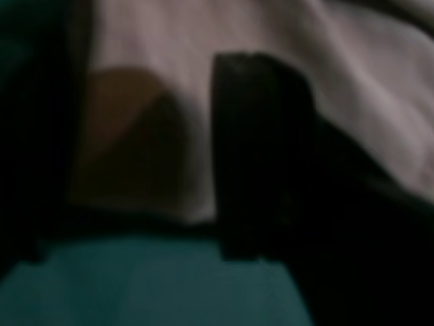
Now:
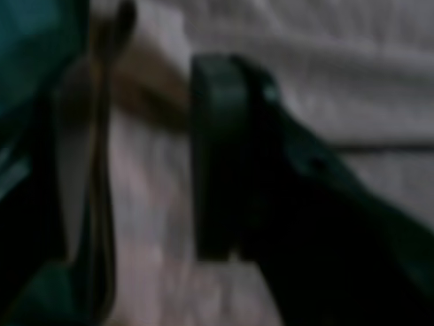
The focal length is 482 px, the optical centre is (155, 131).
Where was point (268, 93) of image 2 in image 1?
on the gripper
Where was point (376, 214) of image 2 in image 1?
on the gripper
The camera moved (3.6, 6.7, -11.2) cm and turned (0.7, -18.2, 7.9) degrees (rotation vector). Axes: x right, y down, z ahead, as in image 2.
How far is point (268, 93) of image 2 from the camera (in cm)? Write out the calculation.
Same point in image 1: it moves with the camera, so can't triangulate
Depth ≈ 8.8 cm
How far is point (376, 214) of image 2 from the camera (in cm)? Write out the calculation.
Same point in image 1: it moves with the camera, so can't triangulate
Depth ≈ 6.7 cm
